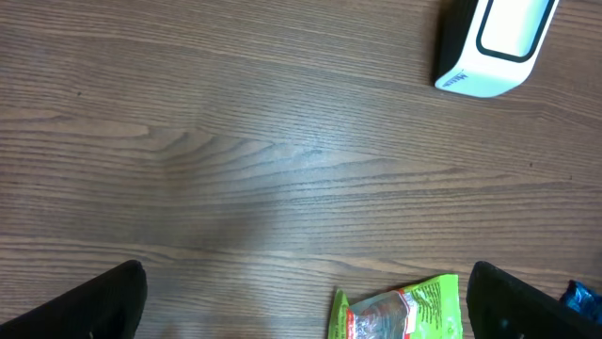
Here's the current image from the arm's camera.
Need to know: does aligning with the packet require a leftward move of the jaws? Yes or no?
no

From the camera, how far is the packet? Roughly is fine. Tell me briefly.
The depth of the packet is 350 millimeters.

